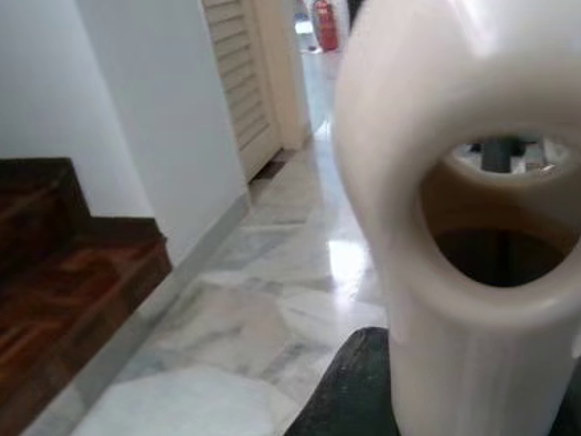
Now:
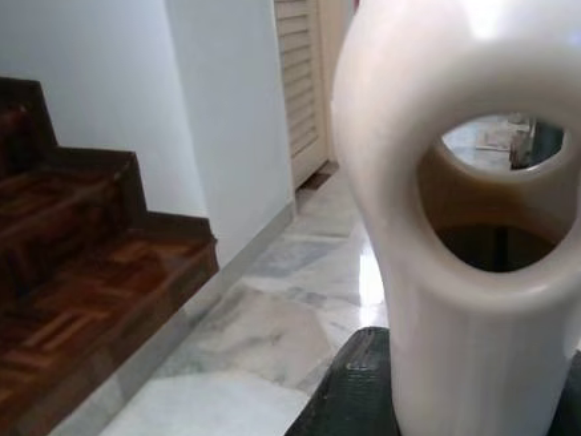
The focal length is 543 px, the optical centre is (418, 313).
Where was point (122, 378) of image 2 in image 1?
[81, 385]
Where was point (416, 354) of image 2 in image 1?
moved
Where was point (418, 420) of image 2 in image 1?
on the gripper
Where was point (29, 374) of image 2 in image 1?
out of view
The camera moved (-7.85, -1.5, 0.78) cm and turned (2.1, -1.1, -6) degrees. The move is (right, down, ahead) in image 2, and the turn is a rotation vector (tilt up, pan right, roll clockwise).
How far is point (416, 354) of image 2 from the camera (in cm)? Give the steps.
Match in image 1: it moved, so can't triangulate
Estimated depth: about 6.1 cm
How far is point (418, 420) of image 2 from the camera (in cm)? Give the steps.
Match in image 1: it moves with the camera, so can't triangulate
Estimated depth: about 6.6 cm
